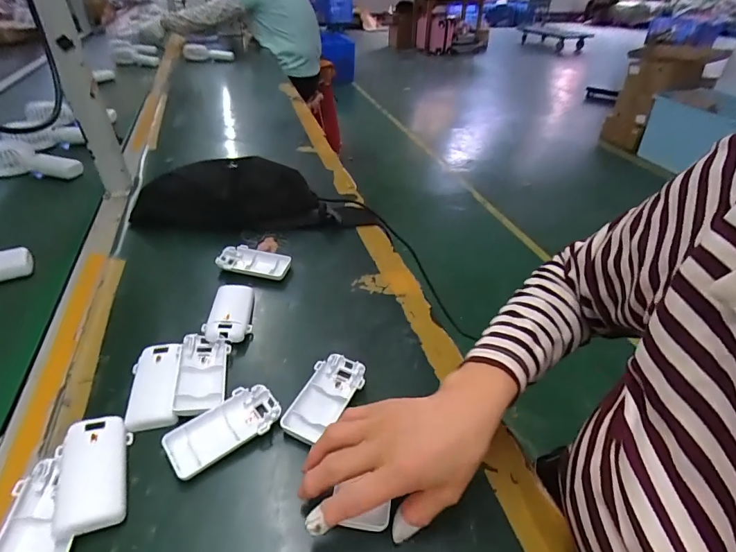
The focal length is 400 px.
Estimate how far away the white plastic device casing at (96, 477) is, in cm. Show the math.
Endpoints: (97, 418), (88, 533)
Physical size ≈ 9.0 cm
Size in the image = √((97 − 88)² + (533 − 418)²) = 115 px
Distance from the camera = focal length × physical size ÷ size in the image = 400 × 9.0 ÷ 115 = 31.3 cm
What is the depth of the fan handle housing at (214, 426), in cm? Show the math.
Endpoints: (169, 463), (275, 398)
Physical size ≈ 11.0 cm
Size in the image = √((275 − 169)² + (463 − 398)²) = 124 px
Distance from the camera = focal length × physical size ÷ size in the image = 400 × 11.0 ÷ 124 = 35.5 cm
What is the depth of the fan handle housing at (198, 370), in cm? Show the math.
Endpoints: (202, 335), (190, 416)
Physical size ≈ 8.1 cm
Size in the image = √((202 − 190)² + (416 − 335)²) = 82 px
Distance from the camera = focal length × physical size ÷ size in the image = 400 × 8.1 ÷ 82 = 39.5 cm
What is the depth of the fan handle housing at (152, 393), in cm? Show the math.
Endpoints: (155, 345), (150, 430)
Physical size ≈ 8.1 cm
Size in the image = √((155 − 150)² + (430 − 345)²) = 85 px
Distance from the camera = focal length × physical size ÷ size in the image = 400 × 8.1 ÷ 85 = 38.1 cm
